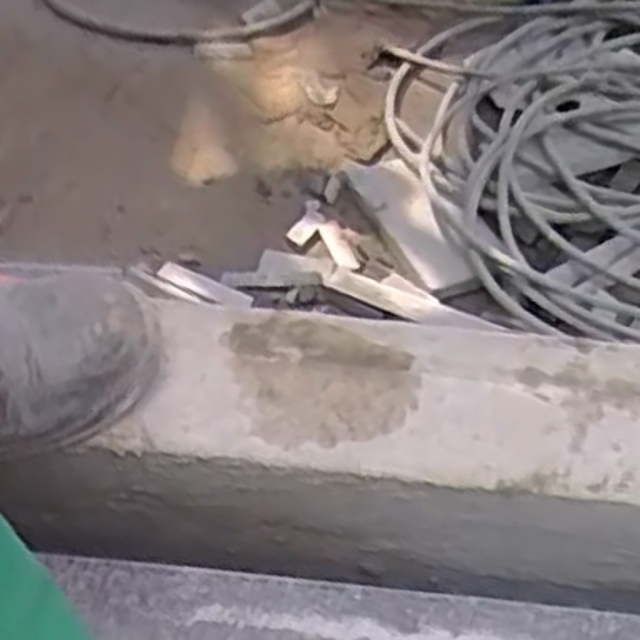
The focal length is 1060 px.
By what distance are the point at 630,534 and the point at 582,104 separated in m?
0.554

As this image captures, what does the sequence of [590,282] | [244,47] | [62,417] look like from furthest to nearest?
[244,47] → [590,282] → [62,417]

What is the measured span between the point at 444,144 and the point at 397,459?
499 mm

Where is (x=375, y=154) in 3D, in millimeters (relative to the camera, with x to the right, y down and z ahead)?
(53, -159, 1032)

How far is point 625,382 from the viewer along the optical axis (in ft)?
2.055

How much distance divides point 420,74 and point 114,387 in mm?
654

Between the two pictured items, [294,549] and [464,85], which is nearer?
[294,549]

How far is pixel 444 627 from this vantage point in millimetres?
527

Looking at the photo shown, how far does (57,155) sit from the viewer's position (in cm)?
100.1

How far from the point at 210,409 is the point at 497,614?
192 millimetres

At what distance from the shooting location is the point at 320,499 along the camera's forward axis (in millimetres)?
594

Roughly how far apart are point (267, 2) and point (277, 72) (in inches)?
5.32

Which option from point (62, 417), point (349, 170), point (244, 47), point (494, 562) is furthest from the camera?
point (244, 47)

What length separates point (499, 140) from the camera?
997 mm

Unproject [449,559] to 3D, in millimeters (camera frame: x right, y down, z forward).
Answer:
(76, 142, 629)

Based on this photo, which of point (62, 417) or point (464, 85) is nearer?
point (62, 417)

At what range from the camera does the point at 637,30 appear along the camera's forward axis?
1099 mm

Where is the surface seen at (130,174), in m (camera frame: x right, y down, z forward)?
(-0.184, -0.141, 1.019)

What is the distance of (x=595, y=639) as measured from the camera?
0.528 metres

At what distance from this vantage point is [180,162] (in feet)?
3.385

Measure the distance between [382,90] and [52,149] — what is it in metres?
0.335

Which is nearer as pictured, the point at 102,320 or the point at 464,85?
the point at 102,320

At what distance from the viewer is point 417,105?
3.621 ft
